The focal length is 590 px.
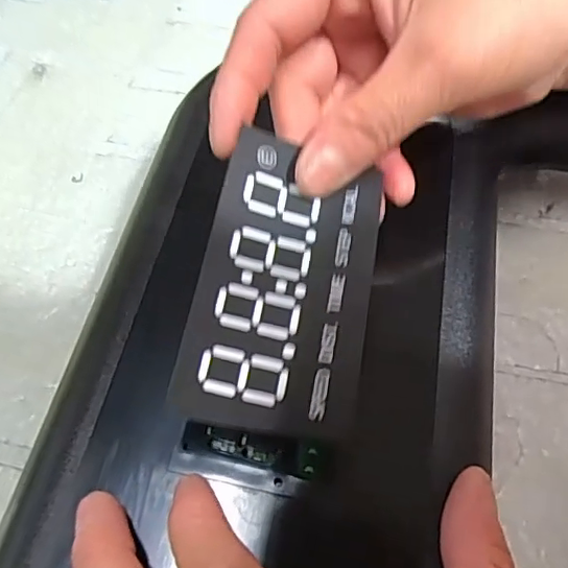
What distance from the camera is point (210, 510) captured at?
147 mm

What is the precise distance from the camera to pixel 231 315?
0.547ft

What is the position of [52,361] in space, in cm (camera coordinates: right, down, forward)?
(-9.4, 3.2, 24.0)

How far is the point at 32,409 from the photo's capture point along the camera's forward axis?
0.754 ft

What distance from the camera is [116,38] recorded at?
1.131ft

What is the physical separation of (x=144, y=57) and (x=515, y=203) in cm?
21.8

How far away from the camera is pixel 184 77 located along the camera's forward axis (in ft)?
1.06

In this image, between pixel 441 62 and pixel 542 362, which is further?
pixel 542 362

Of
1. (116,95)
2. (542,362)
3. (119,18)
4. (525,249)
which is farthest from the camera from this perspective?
(119,18)

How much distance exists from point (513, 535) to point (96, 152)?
0.830ft

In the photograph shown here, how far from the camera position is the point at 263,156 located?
0.18 metres

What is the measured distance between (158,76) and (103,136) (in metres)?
0.05

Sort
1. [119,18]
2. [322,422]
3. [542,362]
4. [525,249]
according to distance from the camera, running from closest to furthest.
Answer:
[322,422] < [542,362] < [525,249] < [119,18]

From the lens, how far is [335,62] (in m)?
0.20

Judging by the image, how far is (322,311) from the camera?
0.550 feet

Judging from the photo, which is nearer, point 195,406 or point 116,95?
point 195,406

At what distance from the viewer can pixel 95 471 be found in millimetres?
167

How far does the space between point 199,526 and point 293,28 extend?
0.475ft

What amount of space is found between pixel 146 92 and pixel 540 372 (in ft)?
0.80

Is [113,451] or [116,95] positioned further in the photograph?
[116,95]

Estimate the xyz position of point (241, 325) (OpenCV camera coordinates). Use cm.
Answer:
(-1.2, 1.2, 16.6)

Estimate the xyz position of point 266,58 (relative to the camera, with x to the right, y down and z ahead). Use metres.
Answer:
(-0.005, -0.069, 0.181)

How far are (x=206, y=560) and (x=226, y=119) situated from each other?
0.12 metres
